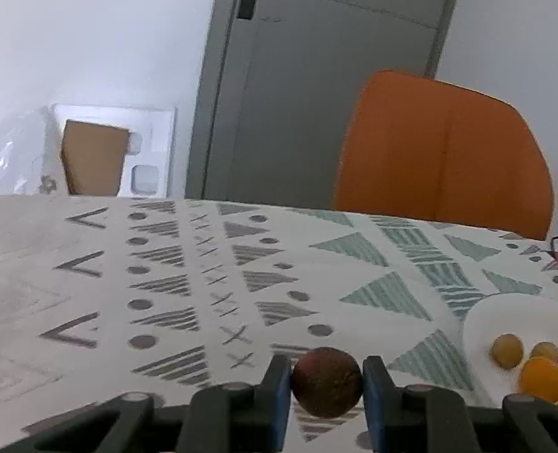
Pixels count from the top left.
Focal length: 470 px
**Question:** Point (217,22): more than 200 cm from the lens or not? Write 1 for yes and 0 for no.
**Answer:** 0

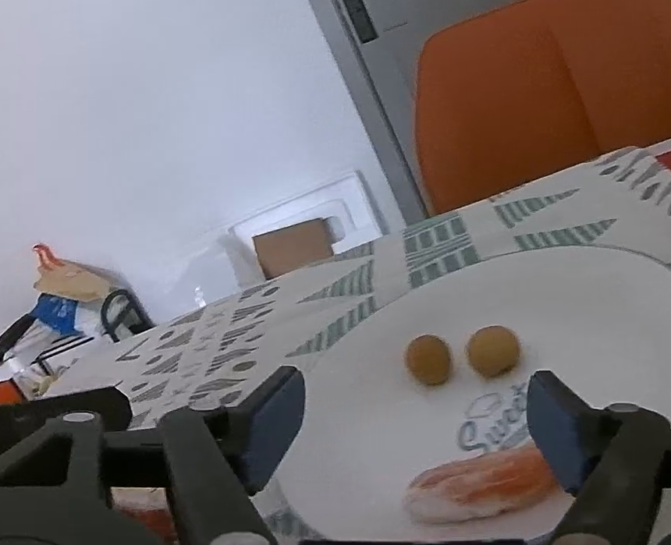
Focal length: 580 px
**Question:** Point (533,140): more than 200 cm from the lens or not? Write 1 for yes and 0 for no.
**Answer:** 0

